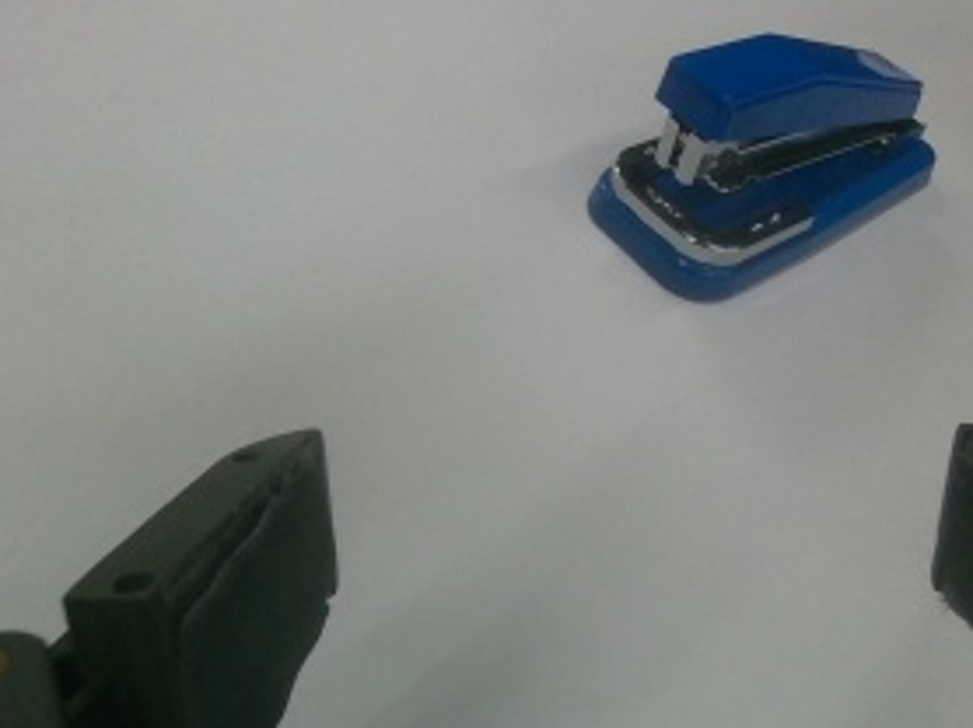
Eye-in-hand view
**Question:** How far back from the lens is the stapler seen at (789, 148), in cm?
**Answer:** 23.2 cm

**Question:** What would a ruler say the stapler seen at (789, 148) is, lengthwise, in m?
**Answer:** 0.109 m

